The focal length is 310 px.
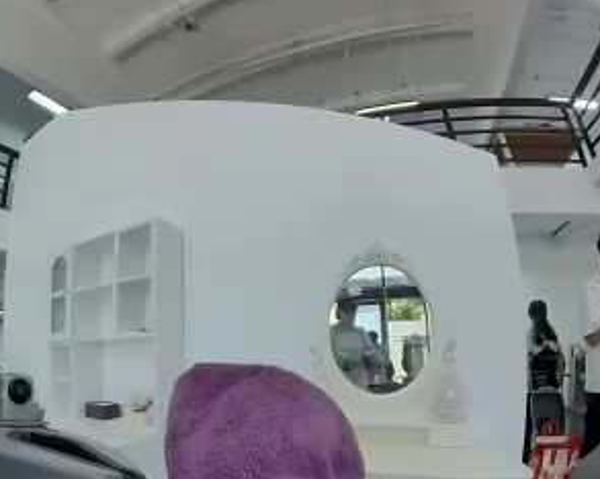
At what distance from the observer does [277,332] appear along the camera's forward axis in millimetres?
1432

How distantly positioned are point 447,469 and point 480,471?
0.351ft

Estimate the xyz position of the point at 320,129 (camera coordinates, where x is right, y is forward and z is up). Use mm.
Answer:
(118, 1762, 584)

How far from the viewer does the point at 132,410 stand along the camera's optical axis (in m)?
1.25

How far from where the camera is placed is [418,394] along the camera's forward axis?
1206 mm

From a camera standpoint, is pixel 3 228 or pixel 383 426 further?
pixel 3 228

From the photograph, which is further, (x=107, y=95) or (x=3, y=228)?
(x=107, y=95)

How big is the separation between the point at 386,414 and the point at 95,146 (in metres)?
2.76

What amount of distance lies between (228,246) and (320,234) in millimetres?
484

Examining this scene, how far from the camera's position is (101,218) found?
1.99 meters

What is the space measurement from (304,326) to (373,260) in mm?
431

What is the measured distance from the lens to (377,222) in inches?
59.42

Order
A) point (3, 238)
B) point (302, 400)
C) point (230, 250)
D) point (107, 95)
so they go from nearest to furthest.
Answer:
point (302, 400), point (230, 250), point (3, 238), point (107, 95)

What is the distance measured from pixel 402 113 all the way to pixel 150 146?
2899 millimetres

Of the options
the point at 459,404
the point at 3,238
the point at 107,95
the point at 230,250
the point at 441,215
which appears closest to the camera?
the point at 459,404

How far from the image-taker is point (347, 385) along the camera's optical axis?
127.4 centimetres

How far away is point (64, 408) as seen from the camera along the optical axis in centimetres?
133.5

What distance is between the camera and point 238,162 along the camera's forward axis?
5.952ft

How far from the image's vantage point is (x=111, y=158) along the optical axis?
7.081ft

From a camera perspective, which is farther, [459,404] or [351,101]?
[351,101]

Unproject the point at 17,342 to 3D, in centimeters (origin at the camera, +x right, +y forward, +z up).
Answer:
(-242.8, 187.3, -71.7)

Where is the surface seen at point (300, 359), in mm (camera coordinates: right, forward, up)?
(16, 1362, -538)

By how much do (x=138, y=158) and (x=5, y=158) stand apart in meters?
2.31
